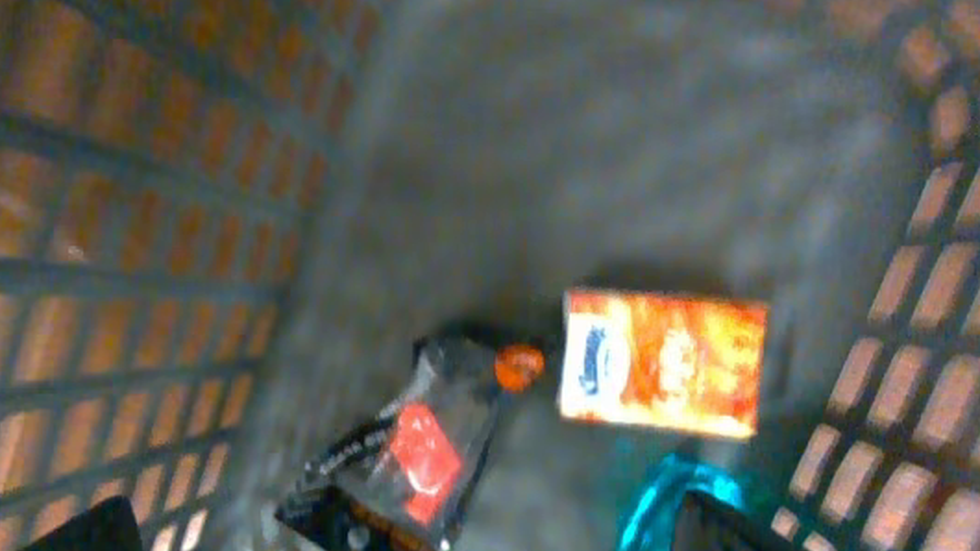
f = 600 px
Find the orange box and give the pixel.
(666, 357)

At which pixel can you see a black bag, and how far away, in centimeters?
(400, 465), 26.0 cm

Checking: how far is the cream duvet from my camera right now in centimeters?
Not in view.

